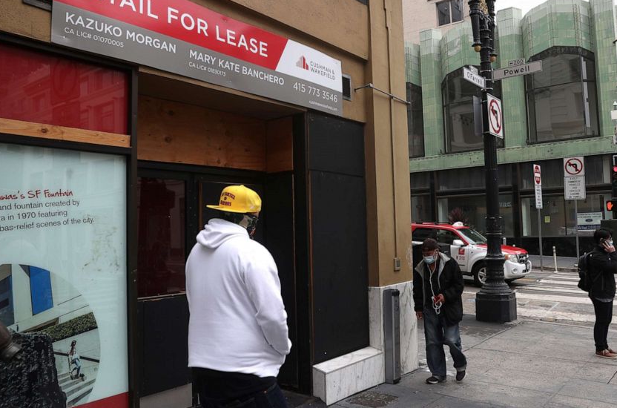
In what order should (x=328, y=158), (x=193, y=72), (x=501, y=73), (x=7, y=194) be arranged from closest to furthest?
(x=7, y=194) → (x=193, y=72) → (x=328, y=158) → (x=501, y=73)

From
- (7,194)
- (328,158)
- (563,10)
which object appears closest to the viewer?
(7,194)

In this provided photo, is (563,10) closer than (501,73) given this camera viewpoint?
No

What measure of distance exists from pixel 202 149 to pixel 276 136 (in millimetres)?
948

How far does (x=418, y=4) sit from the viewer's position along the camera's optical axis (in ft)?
104

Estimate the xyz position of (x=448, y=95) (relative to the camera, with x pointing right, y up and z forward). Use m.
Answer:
(7.33, 5.70, 27.00)

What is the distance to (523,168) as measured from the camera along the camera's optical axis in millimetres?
24811

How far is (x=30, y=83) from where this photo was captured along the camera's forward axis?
3.35 meters

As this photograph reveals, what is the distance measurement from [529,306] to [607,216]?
13551mm

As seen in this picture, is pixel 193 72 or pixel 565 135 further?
pixel 565 135

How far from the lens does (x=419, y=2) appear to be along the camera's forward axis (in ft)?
103

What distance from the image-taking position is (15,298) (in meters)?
3.21

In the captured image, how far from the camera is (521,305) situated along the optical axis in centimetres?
1186

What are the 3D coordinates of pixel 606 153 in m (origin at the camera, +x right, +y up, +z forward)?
(13.12, 2.20, 22.55)

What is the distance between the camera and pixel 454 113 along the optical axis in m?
26.8

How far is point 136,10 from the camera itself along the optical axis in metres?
3.95

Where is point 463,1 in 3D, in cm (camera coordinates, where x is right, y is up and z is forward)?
(900, 1180, 2990)

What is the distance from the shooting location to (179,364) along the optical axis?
5.09 meters

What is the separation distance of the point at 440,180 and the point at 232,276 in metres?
25.7

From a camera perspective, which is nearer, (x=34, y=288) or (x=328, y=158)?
(x=34, y=288)

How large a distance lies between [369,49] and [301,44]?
1248 millimetres

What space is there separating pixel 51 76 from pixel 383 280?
4185 millimetres

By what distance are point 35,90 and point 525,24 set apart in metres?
26.1
